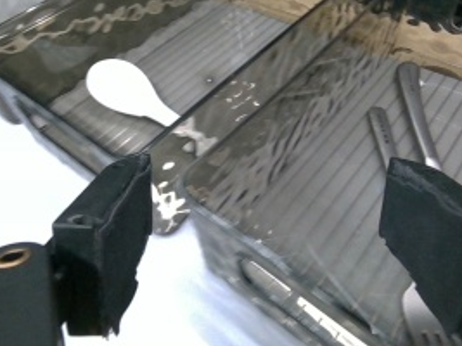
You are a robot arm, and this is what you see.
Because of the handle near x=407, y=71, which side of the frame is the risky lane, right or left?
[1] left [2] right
2
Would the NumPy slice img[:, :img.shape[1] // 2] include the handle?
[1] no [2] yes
1
